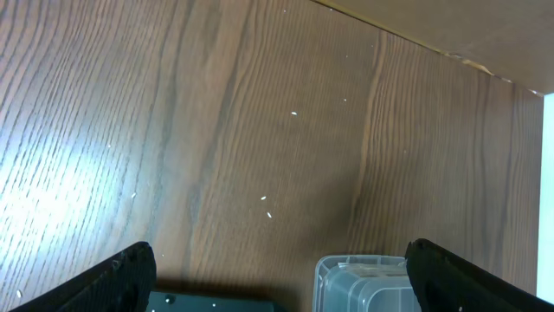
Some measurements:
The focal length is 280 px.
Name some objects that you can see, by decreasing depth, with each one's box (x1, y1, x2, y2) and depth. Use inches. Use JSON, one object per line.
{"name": "cardboard box", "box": [319, 0, 554, 94], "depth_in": 15.1}
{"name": "clear plastic container", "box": [312, 255, 421, 312], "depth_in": 11.1}

